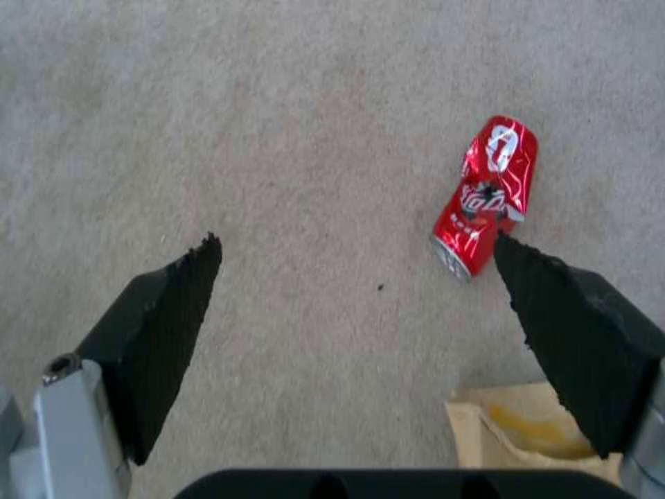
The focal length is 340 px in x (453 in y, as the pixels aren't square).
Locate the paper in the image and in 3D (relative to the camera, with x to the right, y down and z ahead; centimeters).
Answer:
(512, 429), at (15.9, 11.7, 29.0)

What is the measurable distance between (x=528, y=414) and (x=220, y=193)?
0.388 m

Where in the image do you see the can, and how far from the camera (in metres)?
(488, 198), 0.333 metres

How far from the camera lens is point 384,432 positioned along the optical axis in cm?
33.3

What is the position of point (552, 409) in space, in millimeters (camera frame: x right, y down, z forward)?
(198, 107, 297)

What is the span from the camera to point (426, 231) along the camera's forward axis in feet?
1.247

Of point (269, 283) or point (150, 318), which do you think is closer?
point (150, 318)

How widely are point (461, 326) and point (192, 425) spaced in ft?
0.978

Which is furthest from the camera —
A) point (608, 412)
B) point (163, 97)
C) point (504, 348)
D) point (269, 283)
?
point (163, 97)

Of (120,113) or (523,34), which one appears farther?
(120,113)

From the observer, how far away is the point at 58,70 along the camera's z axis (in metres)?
0.563

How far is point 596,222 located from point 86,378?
1.440 feet

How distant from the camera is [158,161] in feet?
1.550

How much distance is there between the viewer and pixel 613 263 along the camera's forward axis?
13.37 inches

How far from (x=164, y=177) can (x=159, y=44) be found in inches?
7.64

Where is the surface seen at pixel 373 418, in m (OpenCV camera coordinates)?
(0.043, 0.127, 0.338)

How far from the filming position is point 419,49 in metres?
0.449

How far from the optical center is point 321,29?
0.488 meters

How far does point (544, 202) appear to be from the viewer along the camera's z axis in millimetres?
367
